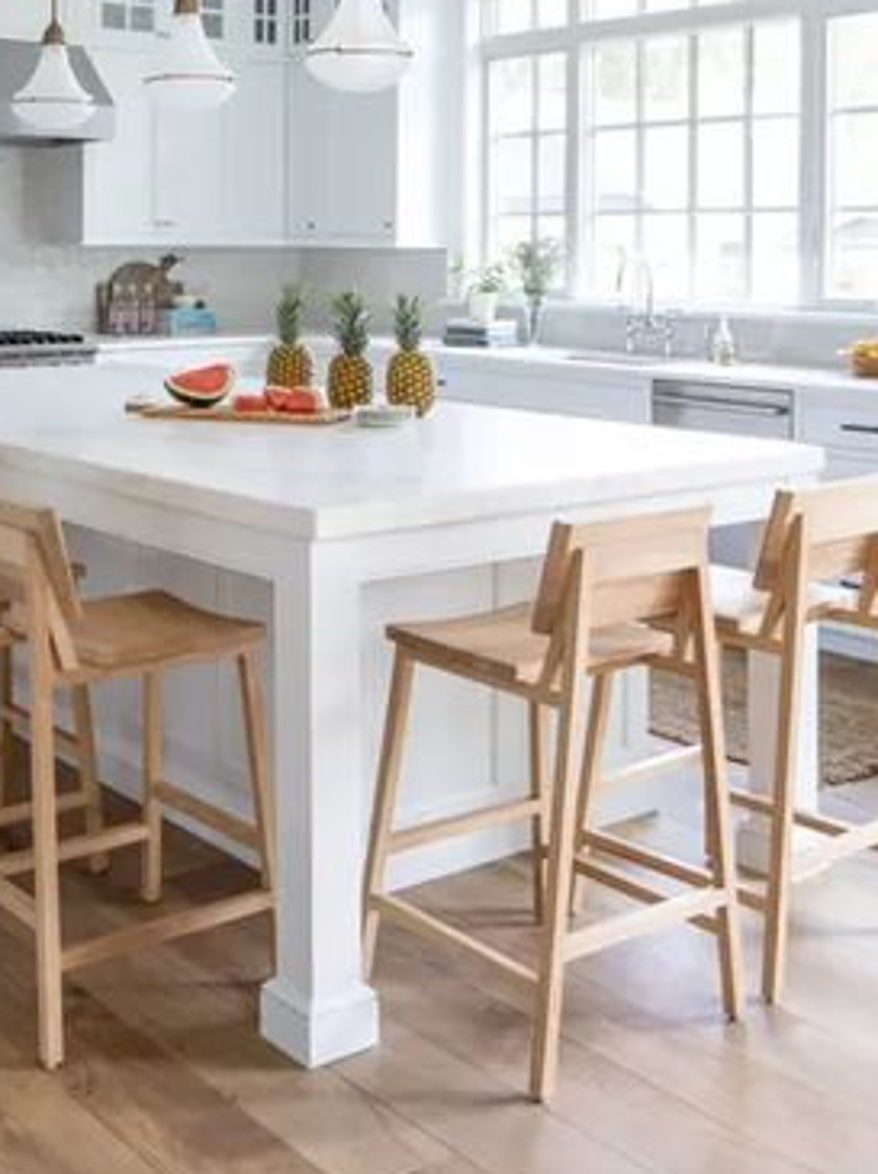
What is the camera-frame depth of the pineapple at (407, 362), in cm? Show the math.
Edge pixels: (415, 296), (415, 414)
True size across the line of sight ≈ 27.7 cm
Apparent size = 414 − 296 = 118 px
Focal length ≈ 1660 px
Depth = focal length × true size ÷ apparent size = 1660 × 27.7 ÷ 118 = 389.7 cm
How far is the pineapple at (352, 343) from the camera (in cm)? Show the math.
Edge pixels: (348, 290), (348, 411)
True size across the line of sight ≈ 28.9 cm
Apparent size = 411 − 290 = 121 px
Depth = focal length × true size ÷ apparent size = 1660 × 28.9 ÷ 121 = 396.5 cm
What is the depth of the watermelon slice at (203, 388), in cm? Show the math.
Edge pixels: (166, 393), (234, 376)
True size across the line of sight ≈ 16.9 cm
Apparent size = √((234 − 166)² + (393 − 376)²) = 70 px
Depth = focal length × true size ÷ apparent size = 1660 × 16.9 ÷ 70 = 400.8 cm
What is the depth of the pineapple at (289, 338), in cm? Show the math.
Edge pixels: (289, 286), (289, 389)
True size across the line of sight ≈ 25.2 cm
Apparent size = 389 − 286 = 103 px
Depth = focal length × true size ÷ apparent size = 1660 × 25.2 ÷ 103 = 406.1 cm
